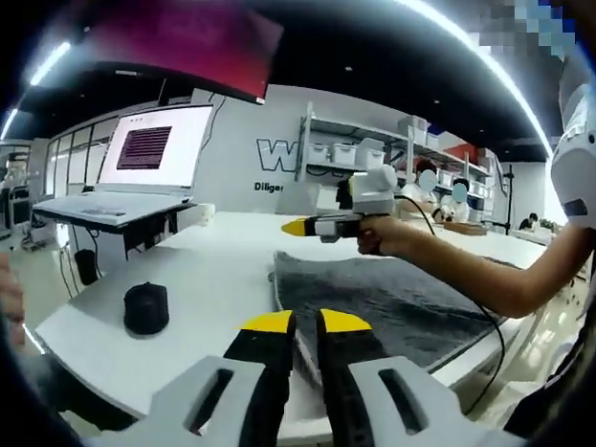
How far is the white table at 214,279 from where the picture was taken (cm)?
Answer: 32.1 cm.
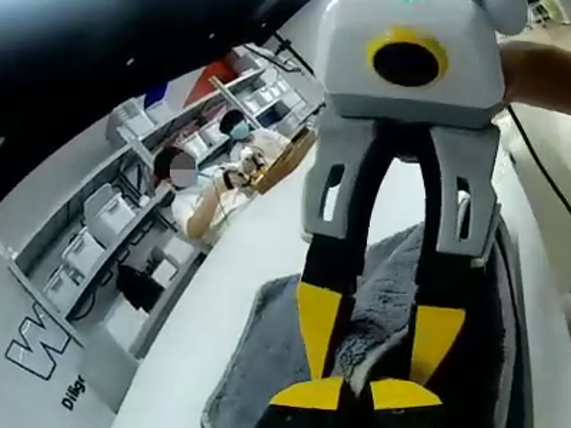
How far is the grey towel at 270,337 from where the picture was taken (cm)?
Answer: 34.5 cm.
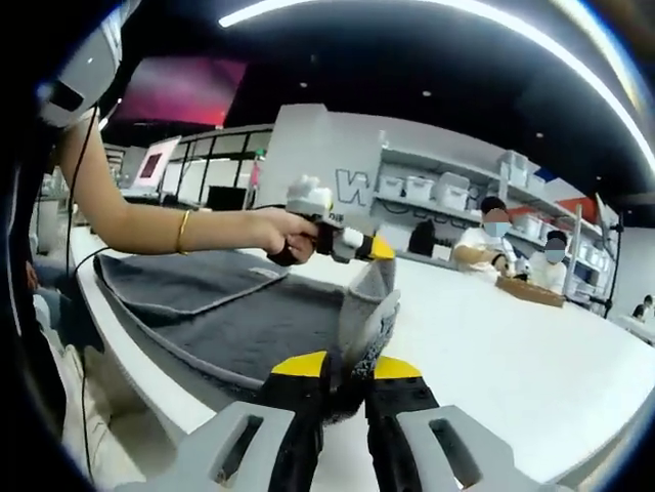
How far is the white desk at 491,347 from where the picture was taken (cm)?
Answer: 24.3 cm.
